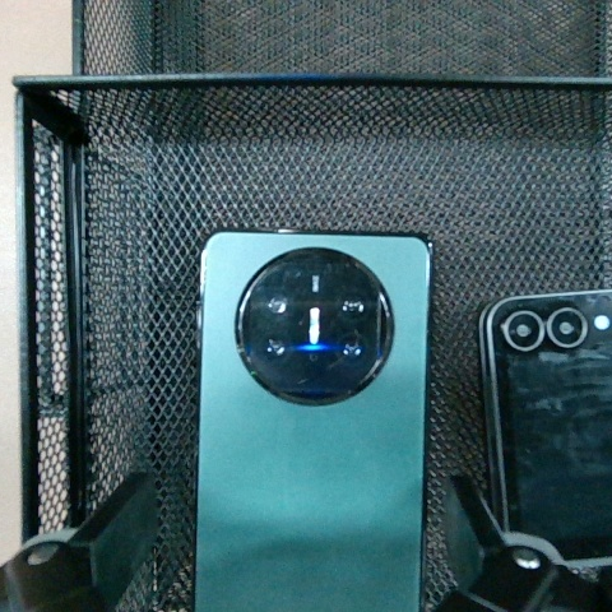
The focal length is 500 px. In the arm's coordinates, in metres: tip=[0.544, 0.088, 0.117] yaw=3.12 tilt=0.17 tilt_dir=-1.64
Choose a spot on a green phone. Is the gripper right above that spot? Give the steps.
Green phone: at (313, 415)
Spot straight below the gripper: (304, 487)
Gap right in the picture ≈ 0.003 m
Gap up in the picture ≈ 0.027 m
Picture right, in the arm's axes = (cos(yaw), sin(yaw)) = (cos(3.12), sin(3.12)) = (-1.000, 0.022)
Picture up, in the arm's axes = (-sin(yaw), cos(yaw)) = (-0.022, -1.000)
Move = gap right × picture right + gap up × picture up = 0.003 × (-1.000, 0.022) + 0.027 × (-0.022, -1.000) = (-0.004, -0.027) m
New position = tip + move = (0.544, 0.088) + (-0.004, -0.027) = (0.540, 0.061) m
Length of the move = √((-0.004)² + (-0.027)²) = 0.027 m
Lined up (within 0.02 m)? 0.027 ≥ 0.02, so no
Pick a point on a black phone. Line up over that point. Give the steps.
Black phone: at (610, 443)
Spot straight below the gripper: (304, 487)
Gap right in the picture ≈ 0.093 m
Gap up in the picture ≈ 0.017 m
Picture right, in the arm's axes = (cos(yaw), sin(yaw)) = (cos(3.12), sin(3.12)) = (-1.000, 0.022)
Picture up, in the arm's axes = (-sin(yaw), cos(yaw)) = (-0.022, -1.000)
Move = gap right × picture right + gap up × picture up = 0.093 × (-1.000, 0.022) + 0.017 × (-0.022, -1.000) = (-0.093, -0.015) m
New position = tip + move = (0.544, 0.088) + (-0.093, -0.015) = (0.451, 0.073) m
Length of the move = √((-0.093)² + (-0.015)²) = 0.094 m
Lined up before moving (within 0.02 m)? 0.094 ≥ 0.02, so no
